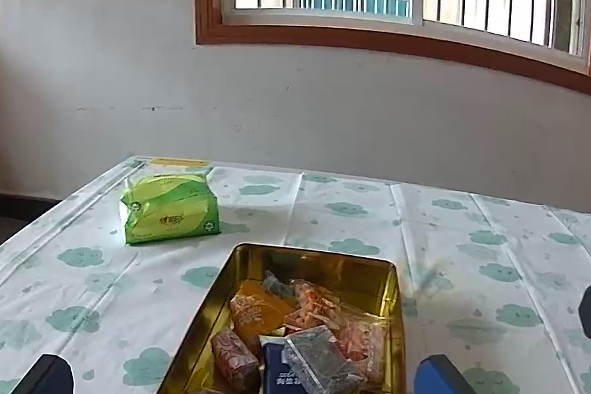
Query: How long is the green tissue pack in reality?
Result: 131 mm
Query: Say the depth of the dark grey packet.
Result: 290 mm
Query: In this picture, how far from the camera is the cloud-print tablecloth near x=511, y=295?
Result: 434 mm
